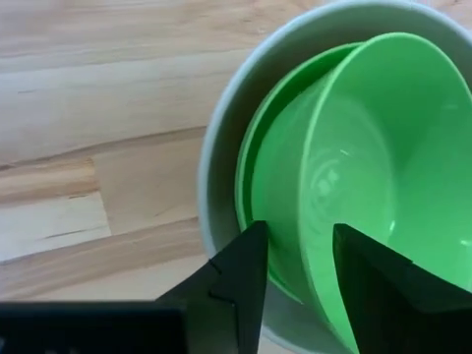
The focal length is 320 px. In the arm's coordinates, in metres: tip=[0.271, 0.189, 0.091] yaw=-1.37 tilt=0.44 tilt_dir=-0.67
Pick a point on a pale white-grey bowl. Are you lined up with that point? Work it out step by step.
Pale white-grey bowl: pixel (212, 147)
Where the gripper would land: (240, 204)
Offset right in the image ≈ -0.028 m
Offset up in the image ≈ 0.030 m
Image right, in the arm's axes = (cos(yaw), sin(yaw)) = (cos(-1.37), sin(-1.37)) = (0.199, -0.980)
Image up, in the arm's axes = (-sin(yaw), cos(yaw)) = (0.980, 0.199)
Move = offset right × image right + offset up × image up = -0.028 × (0.199, -0.980) + 0.030 × (0.980, 0.199) = (0.024, 0.033) m
Target = tip + move = (0.271, 0.189) + (0.024, 0.033) = (0.295, 0.222) m
Length of the move = √(0.024² + 0.033²) = 0.041 m
Lined up (within 0.02 m)? 0.041 ≥ 0.02, so no
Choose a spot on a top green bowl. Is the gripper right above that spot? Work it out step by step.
Top green bowl: pixel (386, 168)
Where the gripper would land: (240, 204)
Offset right in the image ≈ 0.064 m
Offset up in the image ≈ 0.021 m
Image right, in the arm's axes = (cos(yaw), sin(yaw)) = (cos(-1.37), sin(-1.37)) = (0.199, -0.980)
Image up, in the arm's axes = (-sin(yaw), cos(yaw)) = (0.980, 0.199)
Move = offset right × image right + offset up × image up = 0.064 × (0.199, -0.980) + 0.021 × (0.980, 0.199) = (0.033, -0.059) m
Target = tip + move = (0.271, 0.189) + (0.033, -0.059) = (0.304, 0.130) m
Length of the move = √(0.033² + (-0.059)²) = 0.068 m
Lined up (within 0.02 m)? 0.068 ≥ 0.02, so no
